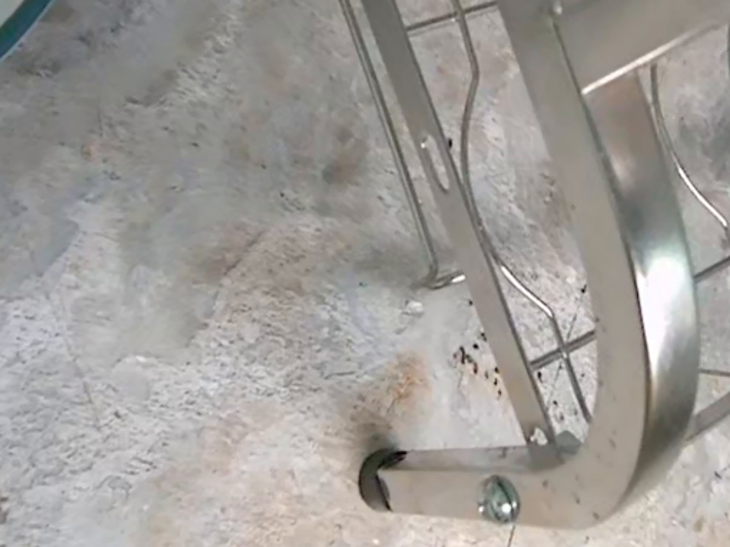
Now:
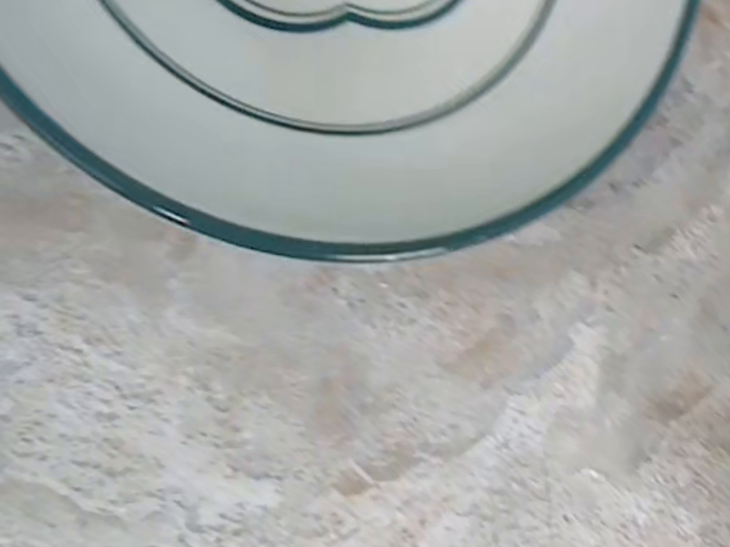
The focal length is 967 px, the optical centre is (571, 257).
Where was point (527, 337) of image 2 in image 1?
[13, 233]
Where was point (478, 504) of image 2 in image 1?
[0, 432]
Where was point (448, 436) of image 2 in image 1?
out of view
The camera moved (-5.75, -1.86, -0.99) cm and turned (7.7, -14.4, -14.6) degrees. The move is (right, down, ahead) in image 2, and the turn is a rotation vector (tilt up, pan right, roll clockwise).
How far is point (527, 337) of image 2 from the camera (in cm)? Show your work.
In image 1: (13, 233)
Lens distortion: small
Without the rotation = (13, 233) rotated by (-7.7, 14.4, 14.6) degrees = (306, 261)
Parallax in x = 306 - 527 = -221 px
Pixels from centre = 306 - 571 = -265 px
Depth = (focal length * move right - pixels from centre * move ahead) / parallax = (967 * (-5.75) - (-265) * (-0.99)) / (-221) = (-5560.25 - 262.35) / (-221) = -5822.6 / (-221) = 26.3 cm
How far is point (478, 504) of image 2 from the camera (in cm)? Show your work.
In image 1: (0, 432)
Lens distortion: small, but non-square pixels can throw off triangulation
Depth ≈ 25.1 cm
